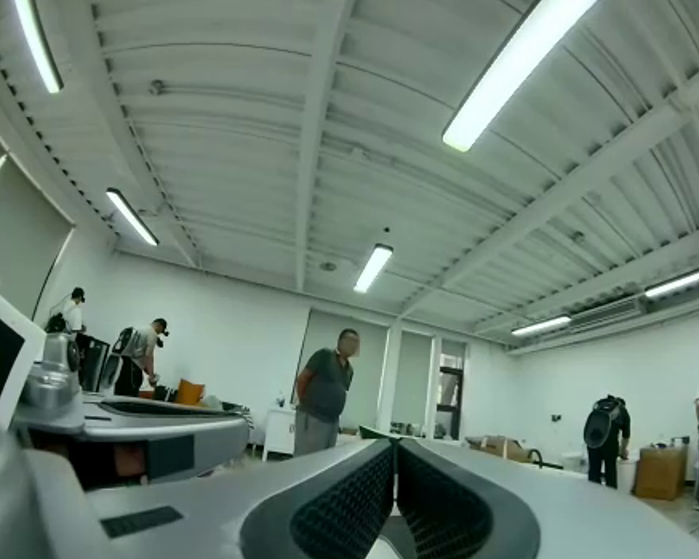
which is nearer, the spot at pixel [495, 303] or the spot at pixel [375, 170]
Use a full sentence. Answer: Of the spot at pixel [495, 303] and the spot at pixel [375, 170], the shallower in depth is the spot at pixel [375, 170].
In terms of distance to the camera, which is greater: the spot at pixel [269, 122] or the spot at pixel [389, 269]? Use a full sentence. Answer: As for the spot at pixel [269, 122] and the spot at pixel [389, 269], the farther away is the spot at pixel [389, 269].
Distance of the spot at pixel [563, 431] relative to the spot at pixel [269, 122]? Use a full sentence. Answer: Between the spot at pixel [269, 122] and the spot at pixel [563, 431], the distance is 629 centimetres.
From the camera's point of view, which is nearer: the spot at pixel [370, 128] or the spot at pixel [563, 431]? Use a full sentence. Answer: Out of the spot at pixel [370, 128] and the spot at pixel [563, 431], closest to the camera is the spot at pixel [370, 128].
